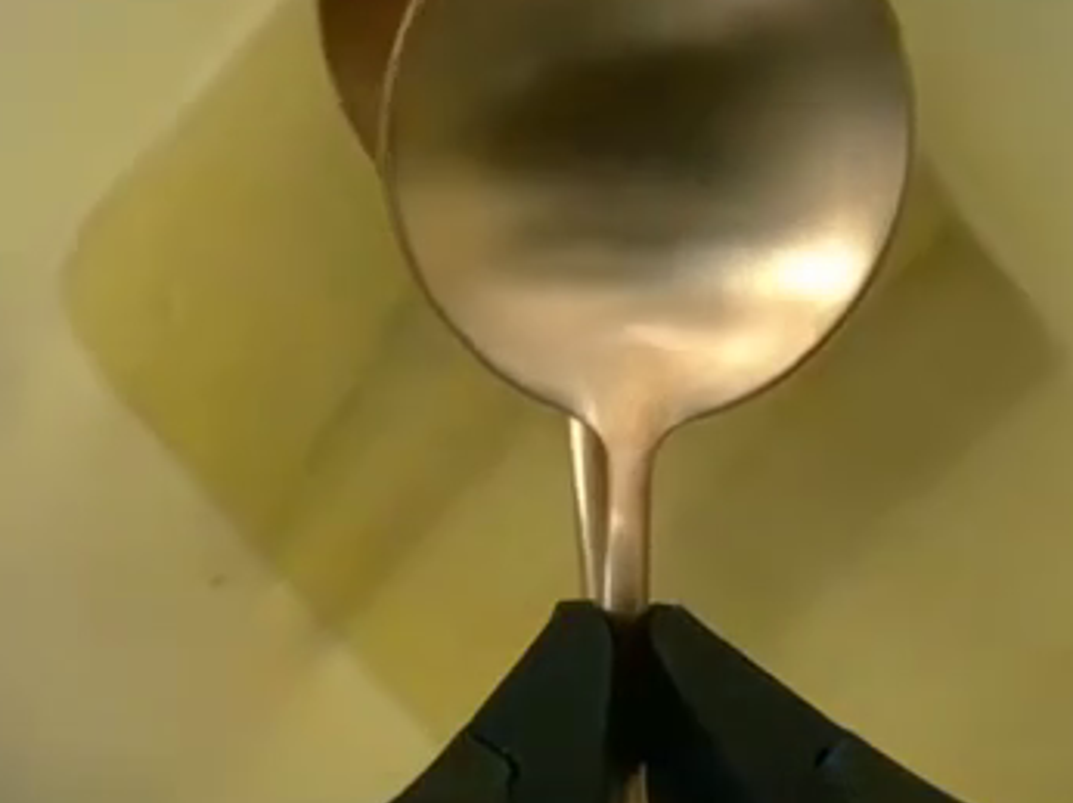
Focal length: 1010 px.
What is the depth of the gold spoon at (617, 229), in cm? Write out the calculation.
Actual span ≈ 4.9 cm
Endpoints: (450, 322), (903, 71)
Apparent span = √((903 - 450)² + (322 - 71)²) = 518 px
Depth = focal length · actual span / apparent span = 1010 · 4.9 / 518 = 9.6 cm
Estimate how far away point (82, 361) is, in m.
0.149
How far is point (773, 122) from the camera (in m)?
0.093
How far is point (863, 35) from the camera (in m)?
0.090
